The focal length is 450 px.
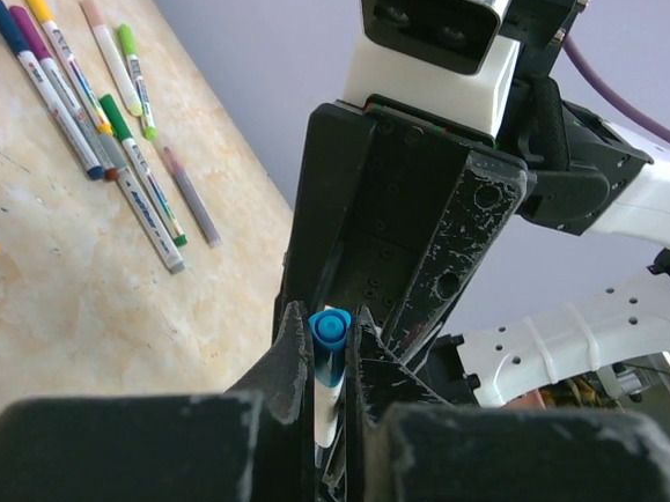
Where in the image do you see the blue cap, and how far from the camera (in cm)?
(329, 326), 12.0 cm

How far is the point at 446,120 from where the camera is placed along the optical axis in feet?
0.522

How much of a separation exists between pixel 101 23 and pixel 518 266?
2.105 feet

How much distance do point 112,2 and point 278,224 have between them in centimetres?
30.7

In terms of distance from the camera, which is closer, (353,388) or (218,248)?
(353,388)

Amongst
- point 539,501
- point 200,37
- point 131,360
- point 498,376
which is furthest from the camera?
point 200,37

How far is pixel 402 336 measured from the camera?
0.535ft

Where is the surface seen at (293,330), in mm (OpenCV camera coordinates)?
(-11, 20, 115)

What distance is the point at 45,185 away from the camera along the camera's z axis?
0.949 feet

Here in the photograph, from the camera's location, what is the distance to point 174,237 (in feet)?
1.236

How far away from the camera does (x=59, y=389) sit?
0.236m

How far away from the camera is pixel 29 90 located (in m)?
0.315

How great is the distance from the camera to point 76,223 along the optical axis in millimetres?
298

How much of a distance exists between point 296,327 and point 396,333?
0.057 meters

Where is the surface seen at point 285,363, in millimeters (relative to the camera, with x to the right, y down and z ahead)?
(-10, 23, 92)

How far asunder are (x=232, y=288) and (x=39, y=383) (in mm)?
211

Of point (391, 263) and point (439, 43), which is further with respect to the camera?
point (391, 263)

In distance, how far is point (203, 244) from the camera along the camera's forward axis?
42.0 centimetres
